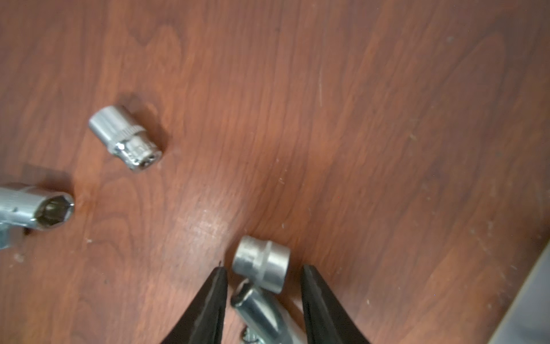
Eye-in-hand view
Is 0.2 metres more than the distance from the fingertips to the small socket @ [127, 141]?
Yep

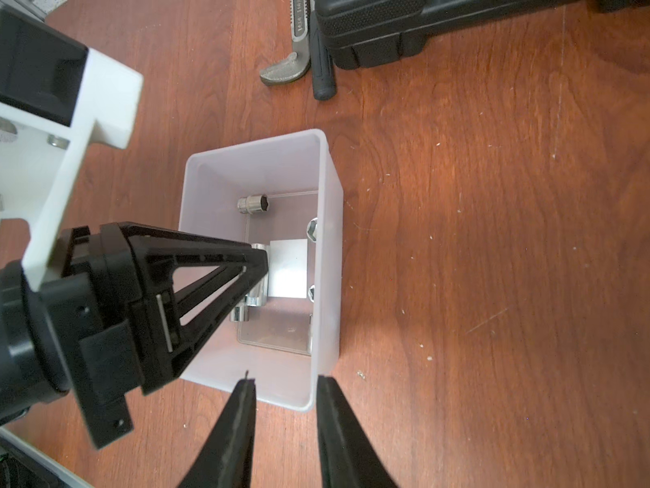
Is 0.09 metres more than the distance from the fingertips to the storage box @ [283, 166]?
Nope

